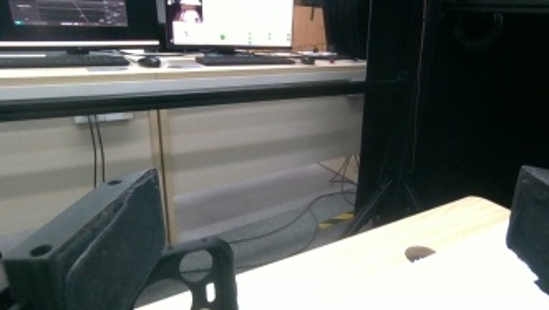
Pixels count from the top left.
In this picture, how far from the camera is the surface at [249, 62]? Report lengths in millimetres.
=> ~1612 mm
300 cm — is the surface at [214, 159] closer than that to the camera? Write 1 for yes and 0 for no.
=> 1
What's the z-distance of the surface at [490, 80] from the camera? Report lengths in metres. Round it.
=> ~1.31 m
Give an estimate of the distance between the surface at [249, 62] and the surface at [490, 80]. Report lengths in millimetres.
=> ~985 mm
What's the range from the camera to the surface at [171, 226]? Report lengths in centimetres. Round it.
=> ~154 cm
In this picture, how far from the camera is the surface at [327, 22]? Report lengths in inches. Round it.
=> ~84 in
